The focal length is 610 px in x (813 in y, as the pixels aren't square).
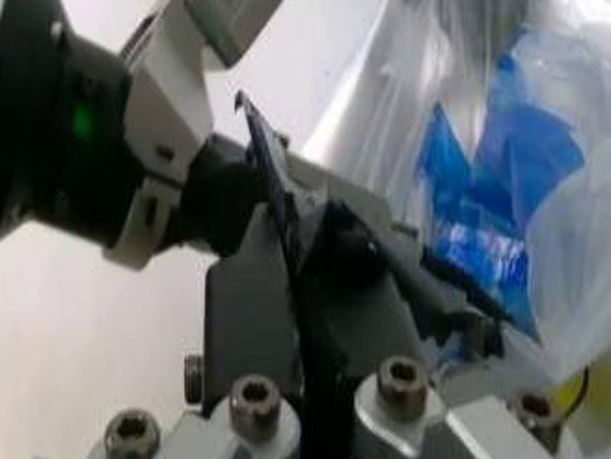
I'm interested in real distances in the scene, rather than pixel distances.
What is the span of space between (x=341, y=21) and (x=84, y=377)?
1.353 feet

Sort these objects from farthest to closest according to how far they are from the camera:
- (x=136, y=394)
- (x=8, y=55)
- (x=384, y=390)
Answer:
(x=136, y=394), (x=8, y=55), (x=384, y=390)

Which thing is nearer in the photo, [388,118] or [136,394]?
[388,118]

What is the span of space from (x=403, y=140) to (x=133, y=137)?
26.3 cm

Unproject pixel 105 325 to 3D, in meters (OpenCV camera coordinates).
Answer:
(-0.219, 0.079, 0.639)

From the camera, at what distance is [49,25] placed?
167 mm

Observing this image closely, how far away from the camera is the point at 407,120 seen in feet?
1.350

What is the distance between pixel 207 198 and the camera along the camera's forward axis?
0.190 m

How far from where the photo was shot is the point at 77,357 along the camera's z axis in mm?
666

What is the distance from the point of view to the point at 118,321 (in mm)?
627

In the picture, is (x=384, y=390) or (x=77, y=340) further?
(x=77, y=340)

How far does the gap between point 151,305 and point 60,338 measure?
16.4 cm

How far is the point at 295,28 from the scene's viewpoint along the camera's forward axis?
50.7 cm

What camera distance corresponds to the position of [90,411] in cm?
65.2

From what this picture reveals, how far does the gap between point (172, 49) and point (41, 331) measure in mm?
607

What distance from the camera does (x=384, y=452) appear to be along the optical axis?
0.315 ft

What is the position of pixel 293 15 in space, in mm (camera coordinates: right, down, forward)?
(-11, -133, 509)

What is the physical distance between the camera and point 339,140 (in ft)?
1.329

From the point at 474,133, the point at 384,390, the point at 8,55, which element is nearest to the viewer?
the point at 384,390

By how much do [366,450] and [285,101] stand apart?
1.404 ft

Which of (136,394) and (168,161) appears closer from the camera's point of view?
(168,161)

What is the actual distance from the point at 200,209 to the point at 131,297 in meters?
0.454

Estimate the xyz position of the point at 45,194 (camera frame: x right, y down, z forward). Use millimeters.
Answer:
(-79, -8, 176)
